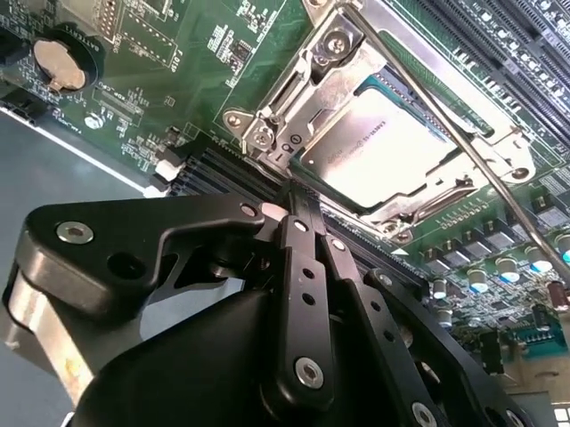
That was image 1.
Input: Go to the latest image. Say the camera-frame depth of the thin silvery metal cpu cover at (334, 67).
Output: About 4.3 in
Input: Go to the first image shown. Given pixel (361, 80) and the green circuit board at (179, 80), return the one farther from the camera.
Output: The green circuit board at (179, 80)
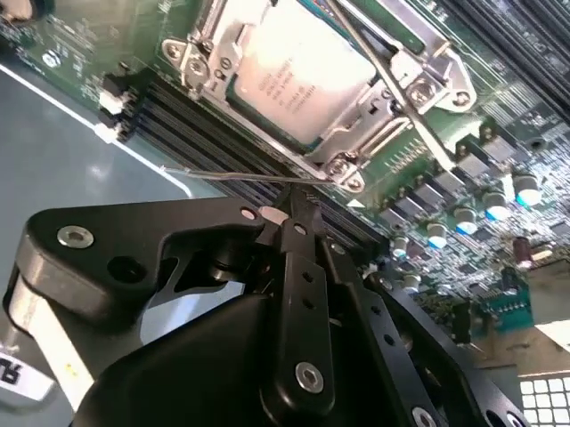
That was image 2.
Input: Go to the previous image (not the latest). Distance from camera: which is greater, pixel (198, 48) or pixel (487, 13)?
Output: Pixel (198, 48)
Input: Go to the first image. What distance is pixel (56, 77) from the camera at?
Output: About 5.5 in
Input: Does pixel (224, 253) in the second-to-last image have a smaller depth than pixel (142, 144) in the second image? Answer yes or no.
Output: Yes
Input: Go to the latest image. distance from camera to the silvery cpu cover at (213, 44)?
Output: About 5.1 in
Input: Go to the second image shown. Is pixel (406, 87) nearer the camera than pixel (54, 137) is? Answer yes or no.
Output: Yes
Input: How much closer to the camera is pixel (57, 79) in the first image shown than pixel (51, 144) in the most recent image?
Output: 1.0 in
